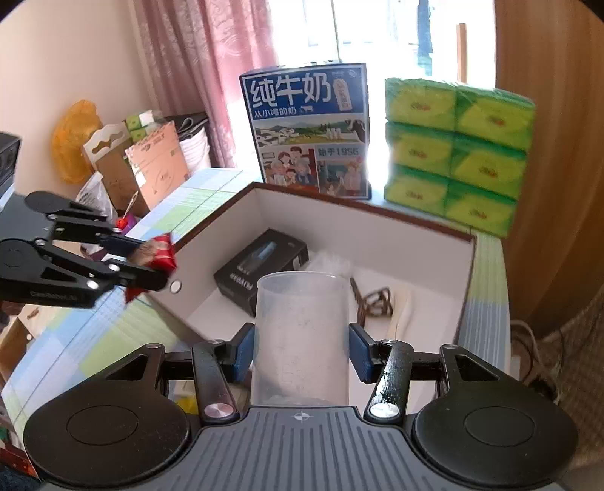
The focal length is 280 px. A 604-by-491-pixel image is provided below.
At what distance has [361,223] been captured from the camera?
14.89 inches

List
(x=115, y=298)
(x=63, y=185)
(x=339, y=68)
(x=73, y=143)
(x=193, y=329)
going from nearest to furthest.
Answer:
1. (x=193, y=329)
2. (x=339, y=68)
3. (x=115, y=298)
4. (x=73, y=143)
5. (x=63, y=185)

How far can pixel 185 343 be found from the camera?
382 mm

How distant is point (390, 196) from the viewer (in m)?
0.546

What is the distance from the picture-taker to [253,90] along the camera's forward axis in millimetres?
446

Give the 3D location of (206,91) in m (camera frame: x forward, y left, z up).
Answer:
(1.409, 0.566, 1.019)

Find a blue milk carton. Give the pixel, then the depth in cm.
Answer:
(310, 128), 48.6 cm

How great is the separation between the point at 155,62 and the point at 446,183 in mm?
2020

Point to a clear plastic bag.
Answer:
(332, 264)

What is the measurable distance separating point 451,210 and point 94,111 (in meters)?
1.839

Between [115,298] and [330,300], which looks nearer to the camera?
[330,300]

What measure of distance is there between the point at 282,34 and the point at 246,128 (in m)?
0.632

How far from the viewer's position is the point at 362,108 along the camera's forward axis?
0.438m

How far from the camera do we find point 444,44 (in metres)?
1.217

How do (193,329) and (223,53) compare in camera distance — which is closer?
(193,329)

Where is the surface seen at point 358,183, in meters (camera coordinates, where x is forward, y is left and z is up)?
(0.549, -0.116, 0.157)

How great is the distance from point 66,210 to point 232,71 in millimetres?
1559

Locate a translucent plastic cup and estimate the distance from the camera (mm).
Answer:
[302,332], 116 mm

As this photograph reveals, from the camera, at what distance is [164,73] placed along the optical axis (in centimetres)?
148.9

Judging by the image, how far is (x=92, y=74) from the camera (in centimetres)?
116.9

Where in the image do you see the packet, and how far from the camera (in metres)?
(164,255), 0.207 metres
